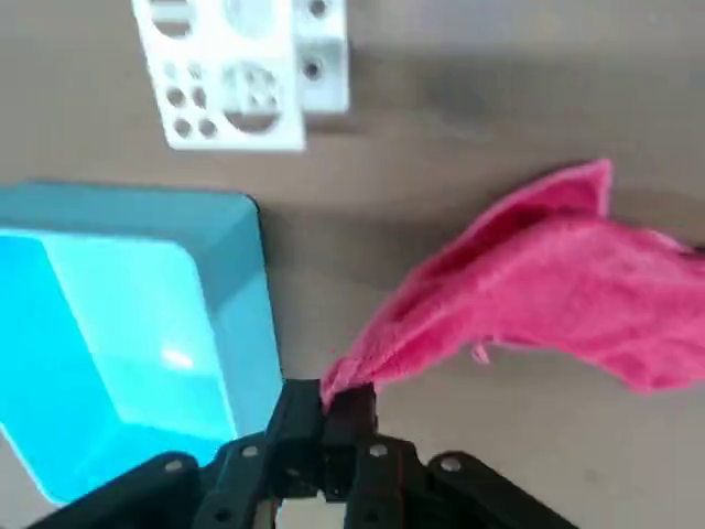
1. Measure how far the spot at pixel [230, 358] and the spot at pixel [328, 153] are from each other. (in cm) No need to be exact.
16 cm.
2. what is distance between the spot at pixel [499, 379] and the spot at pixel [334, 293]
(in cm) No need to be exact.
16 cm.
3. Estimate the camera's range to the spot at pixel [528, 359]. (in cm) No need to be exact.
34 cm.
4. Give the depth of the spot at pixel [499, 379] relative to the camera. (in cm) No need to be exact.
36 cm.
